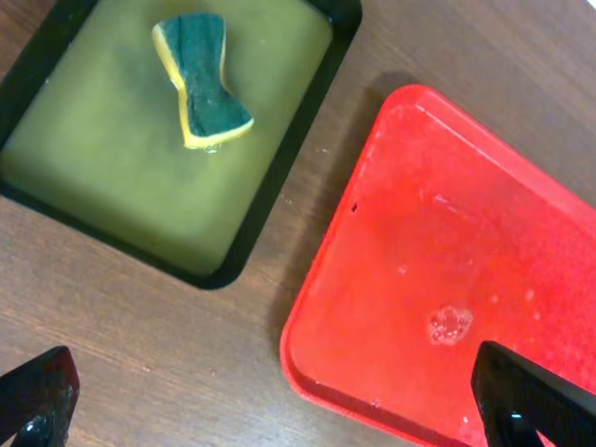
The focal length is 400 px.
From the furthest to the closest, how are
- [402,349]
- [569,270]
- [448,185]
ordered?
[569,270], [448,185], [402,349]

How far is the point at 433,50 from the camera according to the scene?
41.3 cm

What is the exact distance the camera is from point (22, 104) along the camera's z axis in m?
0.259

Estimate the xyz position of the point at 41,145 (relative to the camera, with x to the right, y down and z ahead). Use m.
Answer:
(-0.177, -0.054, 0.268)

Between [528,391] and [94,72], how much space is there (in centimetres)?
31.5

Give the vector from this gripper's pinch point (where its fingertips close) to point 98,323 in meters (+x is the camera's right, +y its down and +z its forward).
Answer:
(-0.138, 0.038, 0.187)

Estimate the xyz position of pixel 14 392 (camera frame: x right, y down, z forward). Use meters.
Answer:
(-0.052, 0.031, 0.071)

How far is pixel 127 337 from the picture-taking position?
0.289 m

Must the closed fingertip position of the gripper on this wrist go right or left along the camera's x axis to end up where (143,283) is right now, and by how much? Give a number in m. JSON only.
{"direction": "left", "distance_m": 0.110}

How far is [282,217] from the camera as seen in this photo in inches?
13.41

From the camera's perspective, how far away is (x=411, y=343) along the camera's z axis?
1.257ft

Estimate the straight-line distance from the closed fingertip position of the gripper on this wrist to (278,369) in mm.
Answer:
253

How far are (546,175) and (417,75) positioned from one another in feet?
0.593

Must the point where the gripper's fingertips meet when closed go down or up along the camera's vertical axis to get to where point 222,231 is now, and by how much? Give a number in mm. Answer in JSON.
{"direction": "up", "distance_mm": 28}

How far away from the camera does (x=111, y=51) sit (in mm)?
290

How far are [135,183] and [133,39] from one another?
0.109m

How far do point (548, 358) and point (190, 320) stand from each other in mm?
390

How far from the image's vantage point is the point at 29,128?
10.45 inches

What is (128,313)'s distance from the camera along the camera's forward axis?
290 millimetres

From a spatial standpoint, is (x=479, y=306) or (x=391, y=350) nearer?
(x=391, y=350)

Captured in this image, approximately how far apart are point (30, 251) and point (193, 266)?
112mm

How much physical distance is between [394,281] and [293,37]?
0.235m

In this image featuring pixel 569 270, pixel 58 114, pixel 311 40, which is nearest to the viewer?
pixel 58 114

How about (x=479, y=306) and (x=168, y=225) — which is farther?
(x=479, y=306)

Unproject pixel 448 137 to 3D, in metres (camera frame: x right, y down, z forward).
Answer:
(0.151, -0.087, 0.412)

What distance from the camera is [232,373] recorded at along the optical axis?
318 mm

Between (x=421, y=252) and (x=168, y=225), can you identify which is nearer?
(x=168, y=225)
